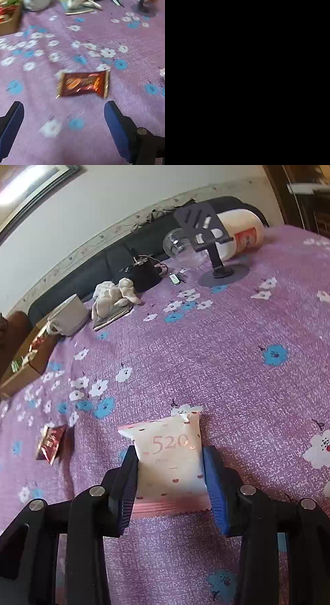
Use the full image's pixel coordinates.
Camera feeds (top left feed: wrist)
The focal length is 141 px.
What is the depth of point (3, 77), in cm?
23.5
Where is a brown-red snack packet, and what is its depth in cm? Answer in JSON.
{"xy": [83, 84], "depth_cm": 20.7}
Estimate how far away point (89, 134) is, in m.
0.16
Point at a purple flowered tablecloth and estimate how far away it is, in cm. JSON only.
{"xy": [48, 144], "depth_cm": 15.7}
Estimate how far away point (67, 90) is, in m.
0.20
